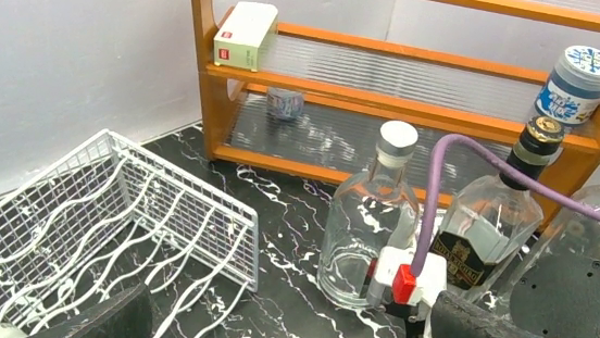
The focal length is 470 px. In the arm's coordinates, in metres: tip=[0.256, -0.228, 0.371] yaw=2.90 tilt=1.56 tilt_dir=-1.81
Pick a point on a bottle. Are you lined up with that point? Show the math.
Bottle: at (373, 217)
Going straight down, the gripper lands: below the image
Error right in the image ≈ 0.096 m
Error up in the image ≈ 0.220 m
Image right, in the arm's axes = (cos(yaw), sin(yaw)) = (cos(2.90), sin(2.90)) = (-0.971, 0.239)
Image up, in the arm's axes = (-sin(yaw), cos(yaw)) = (-0.239, -0.971)
Move = error right × image right + error up × image up = 0.096 × (-0.971, 0.239) + 0.220 × (-0.239, -0.971) = (-0.146, -0.191) m
Goal = tip + move = (0.256, -0.228) + (-0.146, -0.191) = (0.110, -0.419) m
Length of the move = √((-0.146)² + (-0.191)²) = 0.240 m
Lined up (within 0.02 m)? 0.240 ≥ 0.02, so no
